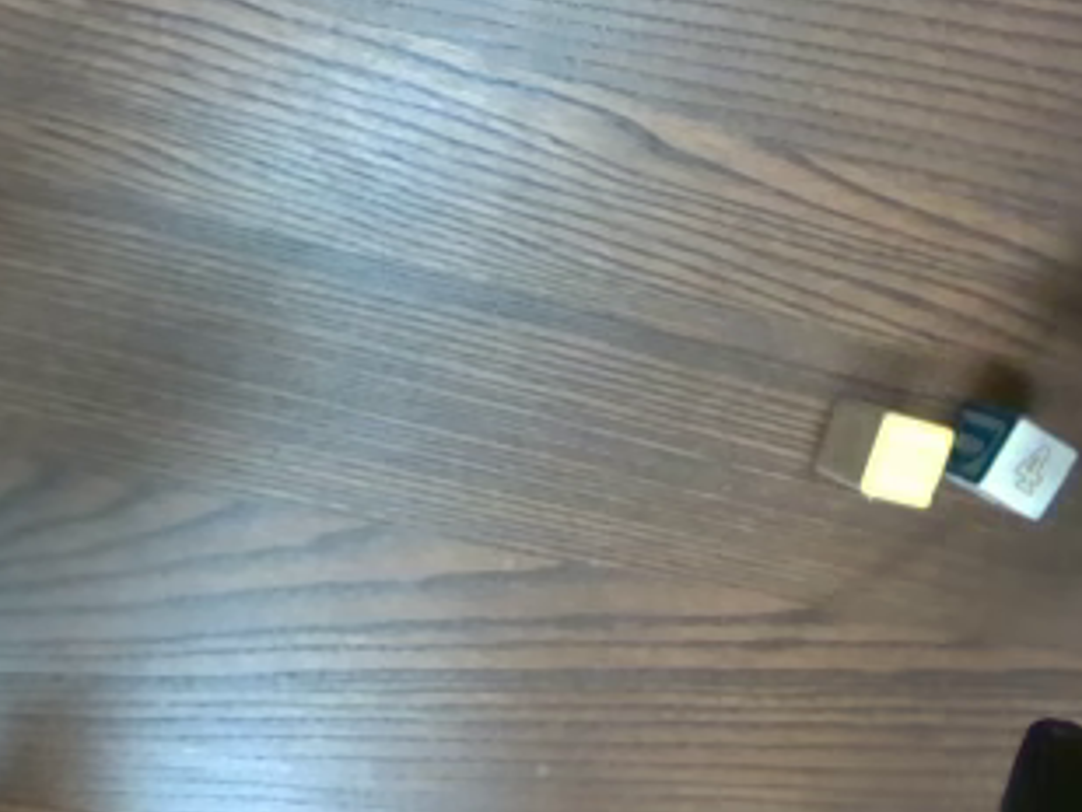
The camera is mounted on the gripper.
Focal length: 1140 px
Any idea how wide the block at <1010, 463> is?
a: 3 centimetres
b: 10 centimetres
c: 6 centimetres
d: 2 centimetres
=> a
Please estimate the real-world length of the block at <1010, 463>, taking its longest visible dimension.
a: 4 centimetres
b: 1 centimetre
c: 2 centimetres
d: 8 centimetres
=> a
